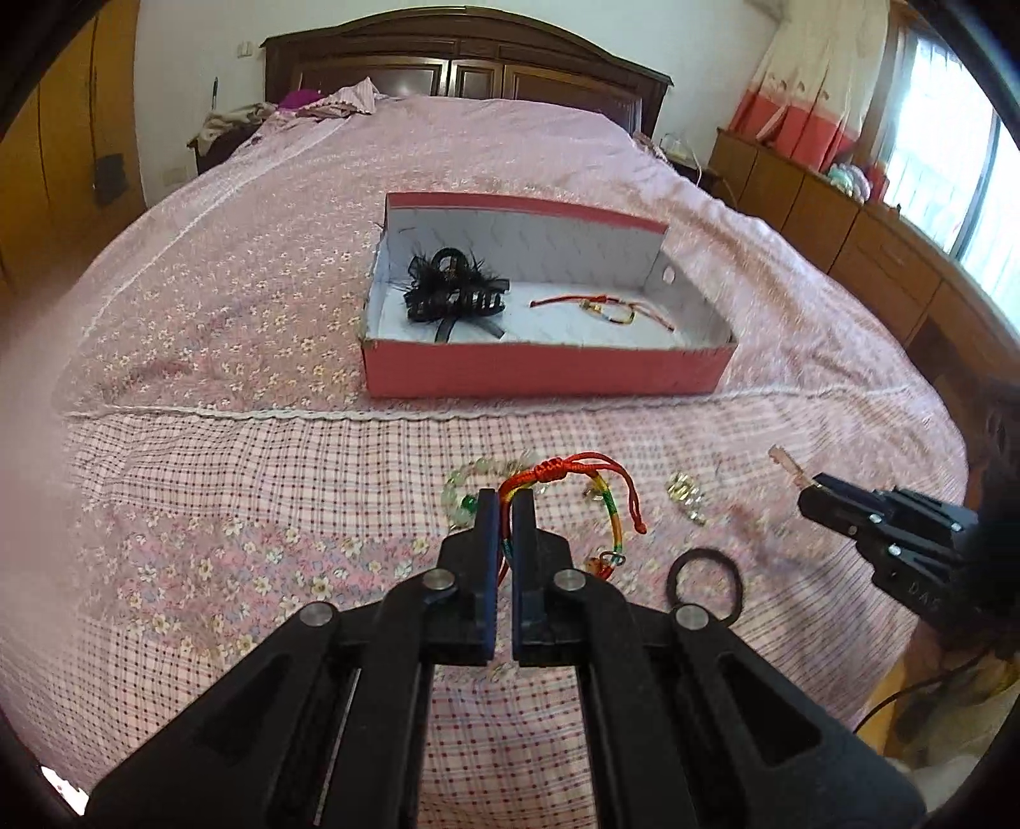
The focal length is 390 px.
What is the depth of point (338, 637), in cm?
6.3
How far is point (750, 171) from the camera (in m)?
1.609
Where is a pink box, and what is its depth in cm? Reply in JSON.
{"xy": [554, 249], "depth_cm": 35.8}
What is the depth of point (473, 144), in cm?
85.7
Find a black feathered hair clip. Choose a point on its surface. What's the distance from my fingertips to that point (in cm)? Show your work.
Where the fingertips would meet: at (504, 509), depth: about 13.1 cm
Black feathered hair clip: at (451, 289), depth: about 29.3 cm
Forward = object depth - fingertip depth = 29.3 - 13.1 = 16.2 cm
Right of the fingertips: about -4.1 cm
Down from the fingertips: about -12.7 cm
Straight-line distance = sqrt(forward^2 + right^2 + down^2) = sqrt(16.2^2 + (-4.1)^2 + (-12.7)^2) = 21.0 cm
